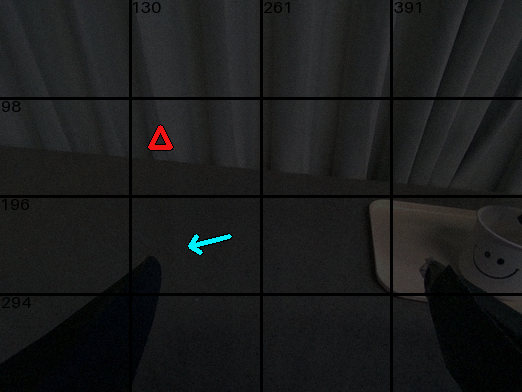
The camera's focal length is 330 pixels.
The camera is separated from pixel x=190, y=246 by 47.6 centimeters.
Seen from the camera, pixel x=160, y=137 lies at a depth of 68.9 centimeters.
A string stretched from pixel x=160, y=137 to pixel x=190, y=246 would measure 31.3 centimeters.
